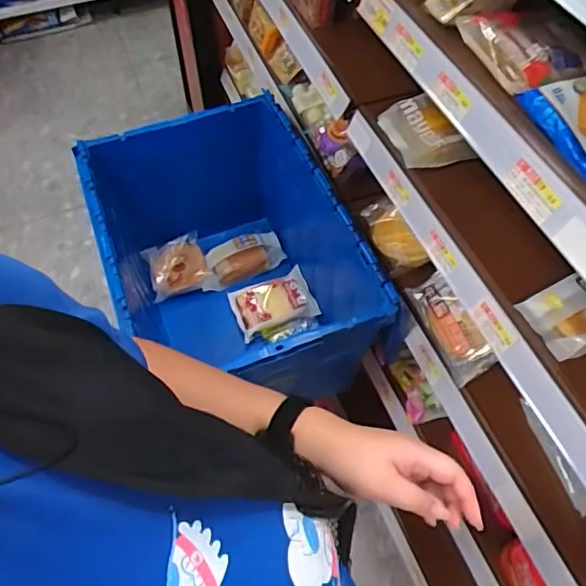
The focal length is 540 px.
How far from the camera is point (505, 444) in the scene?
2.618ft

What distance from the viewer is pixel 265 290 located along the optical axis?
3.996 ft

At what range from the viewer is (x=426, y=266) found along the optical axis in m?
0.939

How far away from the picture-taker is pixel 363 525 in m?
1.390

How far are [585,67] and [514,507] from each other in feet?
1.909

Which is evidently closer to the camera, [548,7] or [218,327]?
[548,7]

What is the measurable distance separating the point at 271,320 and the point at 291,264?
0.572ft

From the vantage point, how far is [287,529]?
1.042ft

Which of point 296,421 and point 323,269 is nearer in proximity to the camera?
point 296,421

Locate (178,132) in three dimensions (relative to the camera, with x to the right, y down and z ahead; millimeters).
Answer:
(-240, -337, 1132)

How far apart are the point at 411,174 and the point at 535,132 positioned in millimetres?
256

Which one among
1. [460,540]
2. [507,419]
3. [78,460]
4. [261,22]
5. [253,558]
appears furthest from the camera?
[261,22]

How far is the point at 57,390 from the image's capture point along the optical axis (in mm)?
262

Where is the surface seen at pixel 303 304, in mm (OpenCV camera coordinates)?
(23, 25, 1189)

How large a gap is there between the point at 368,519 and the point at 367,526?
0.017 metres

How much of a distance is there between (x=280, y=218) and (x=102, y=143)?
17.06 inches

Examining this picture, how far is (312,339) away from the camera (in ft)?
2.695

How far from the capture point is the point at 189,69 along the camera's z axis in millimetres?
1983

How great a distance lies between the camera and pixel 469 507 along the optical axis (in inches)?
18.82

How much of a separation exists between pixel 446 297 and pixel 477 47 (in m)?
0.396

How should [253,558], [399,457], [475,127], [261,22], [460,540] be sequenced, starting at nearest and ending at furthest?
1. [253,558]
2. [399,457]
3. [475,127]
4. [460,540]
5. [261,22]

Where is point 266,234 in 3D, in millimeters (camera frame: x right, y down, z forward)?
(-64, -142, 1321)

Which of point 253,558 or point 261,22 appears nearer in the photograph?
point 253,558
